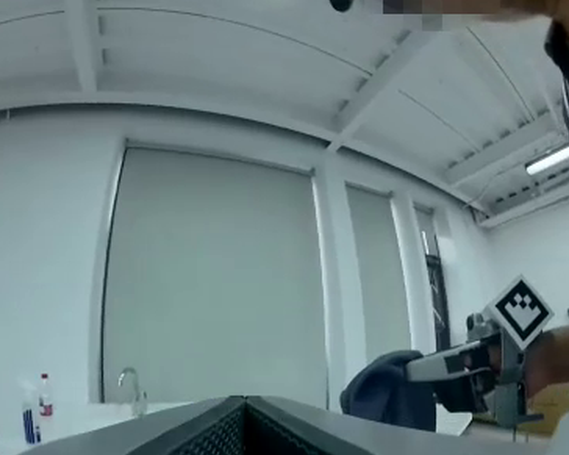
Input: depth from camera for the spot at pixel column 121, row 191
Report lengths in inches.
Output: roughly 54.5 in
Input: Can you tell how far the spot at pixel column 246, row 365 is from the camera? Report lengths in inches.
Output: roughly 51.0 in
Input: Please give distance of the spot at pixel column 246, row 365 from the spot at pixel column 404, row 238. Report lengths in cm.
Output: roughly 196.6 cm
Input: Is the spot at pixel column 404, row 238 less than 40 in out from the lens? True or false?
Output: false
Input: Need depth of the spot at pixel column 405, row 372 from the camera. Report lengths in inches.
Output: roughly 9.5 in
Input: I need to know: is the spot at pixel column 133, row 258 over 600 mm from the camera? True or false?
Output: true
